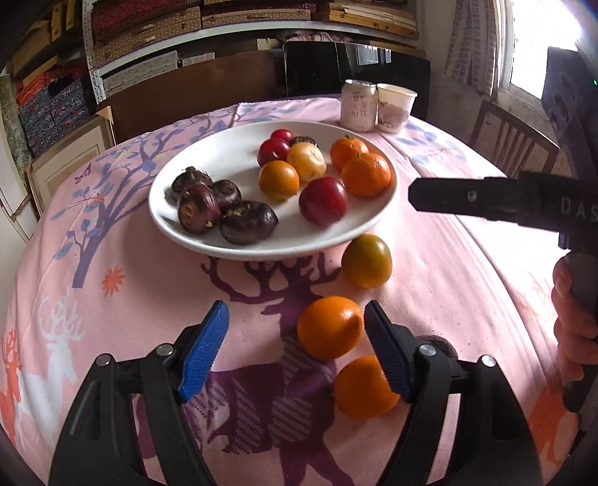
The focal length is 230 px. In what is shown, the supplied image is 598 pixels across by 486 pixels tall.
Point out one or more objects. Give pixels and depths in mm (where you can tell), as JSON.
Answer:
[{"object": "curtained window", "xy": [538, 40]}, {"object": "pink deer-print tablecloth", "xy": [111, 239], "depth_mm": 201}, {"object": "wooden chair", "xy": [512, 138]}]

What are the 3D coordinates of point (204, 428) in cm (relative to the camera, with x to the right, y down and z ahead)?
(-5.5, 10.9, 9.8)

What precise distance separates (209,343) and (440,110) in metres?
1.695

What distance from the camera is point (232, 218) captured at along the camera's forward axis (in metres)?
0.171

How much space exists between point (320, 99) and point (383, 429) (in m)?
0.618

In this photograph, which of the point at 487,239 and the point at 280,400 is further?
the point at 487,239

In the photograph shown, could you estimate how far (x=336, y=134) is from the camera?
0.939 ft

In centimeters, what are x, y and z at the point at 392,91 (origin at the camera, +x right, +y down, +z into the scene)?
(16.0, -25.5, 29.2)

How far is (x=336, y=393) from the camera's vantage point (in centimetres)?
10.2

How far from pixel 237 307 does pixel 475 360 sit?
18.1 cm

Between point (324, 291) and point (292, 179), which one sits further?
point (292, 179)

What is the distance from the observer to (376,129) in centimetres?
36.7

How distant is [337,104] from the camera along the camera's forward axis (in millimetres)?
468

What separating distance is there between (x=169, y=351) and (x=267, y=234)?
0.116 m

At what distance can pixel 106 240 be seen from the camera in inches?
7.92

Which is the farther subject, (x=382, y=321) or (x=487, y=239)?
(x=487, y=239)

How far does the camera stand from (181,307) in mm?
153

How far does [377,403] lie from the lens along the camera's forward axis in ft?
0.294
